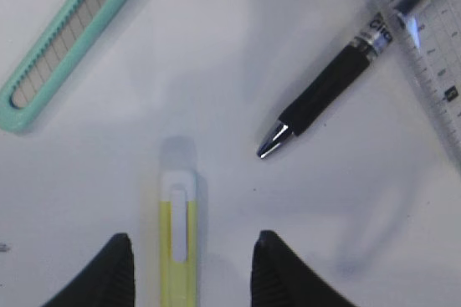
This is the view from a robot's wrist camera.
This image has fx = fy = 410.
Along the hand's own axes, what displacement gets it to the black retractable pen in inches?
2.1 inches to the right; 1.2 inches up; 2.1 inches forward
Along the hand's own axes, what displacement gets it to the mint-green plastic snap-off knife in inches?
1.8 inches to the left; 1.9 inches up; 2.3 inches forward
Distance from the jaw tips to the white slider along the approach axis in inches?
1.4 inches
